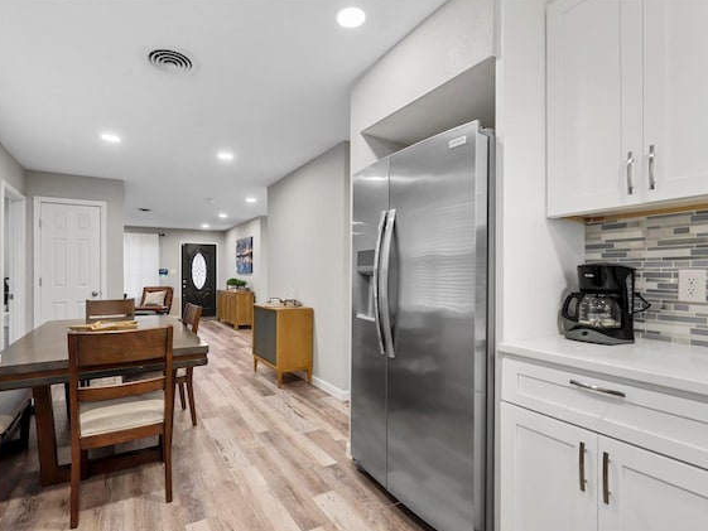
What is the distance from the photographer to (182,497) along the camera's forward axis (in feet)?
6.45

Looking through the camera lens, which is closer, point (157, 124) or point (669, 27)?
point (669, 27)

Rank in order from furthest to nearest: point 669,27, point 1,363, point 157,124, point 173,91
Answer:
point 157,124 > point 173,91 > point 1,363 > point 669,27

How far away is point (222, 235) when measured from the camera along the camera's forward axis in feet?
33.7

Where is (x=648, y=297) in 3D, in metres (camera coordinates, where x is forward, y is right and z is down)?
(1.64, 1.23, 0.13)

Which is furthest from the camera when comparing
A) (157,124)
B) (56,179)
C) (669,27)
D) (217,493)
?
(56,179)

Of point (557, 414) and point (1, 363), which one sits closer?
point (557, 414)

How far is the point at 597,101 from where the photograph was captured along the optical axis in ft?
5.03

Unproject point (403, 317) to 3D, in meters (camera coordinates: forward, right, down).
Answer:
(1.86, 0.24, 0.26)

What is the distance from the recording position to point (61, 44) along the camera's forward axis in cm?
198

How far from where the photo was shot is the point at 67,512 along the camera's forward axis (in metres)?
1.80

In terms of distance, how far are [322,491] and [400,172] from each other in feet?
5.83

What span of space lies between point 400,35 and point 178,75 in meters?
1.41

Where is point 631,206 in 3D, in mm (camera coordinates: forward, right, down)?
(1459, 1035, -222)

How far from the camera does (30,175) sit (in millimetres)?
4498

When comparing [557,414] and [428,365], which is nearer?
[557,414]

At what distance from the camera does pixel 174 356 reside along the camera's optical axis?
1970 mm

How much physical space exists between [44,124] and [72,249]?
7.32 feet

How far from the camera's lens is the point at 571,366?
131 cm

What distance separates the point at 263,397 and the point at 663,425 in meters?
3.11

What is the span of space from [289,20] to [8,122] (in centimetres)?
283

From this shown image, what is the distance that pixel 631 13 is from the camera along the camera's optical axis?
1.42m

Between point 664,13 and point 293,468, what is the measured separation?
8.98 ft
